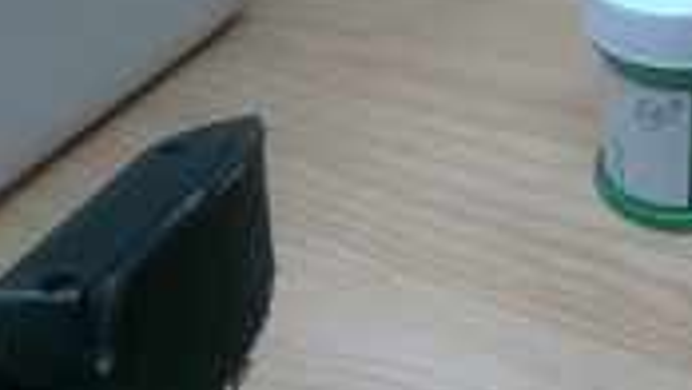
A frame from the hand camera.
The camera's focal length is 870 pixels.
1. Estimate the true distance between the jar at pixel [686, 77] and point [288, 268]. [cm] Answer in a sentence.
Between the jar at pixel [686, 77] and point [288, 268], the distance is 9.4 cm.
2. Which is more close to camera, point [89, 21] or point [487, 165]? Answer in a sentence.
Between point [89, 21] and point [487, 165], the one that comes first in depth is point [487, 165].
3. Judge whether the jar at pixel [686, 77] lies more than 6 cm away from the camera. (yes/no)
yes
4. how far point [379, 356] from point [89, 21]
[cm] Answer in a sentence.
Taking depth into account, point [379, 356] and point [89, 21] are 12.9 cm apart.
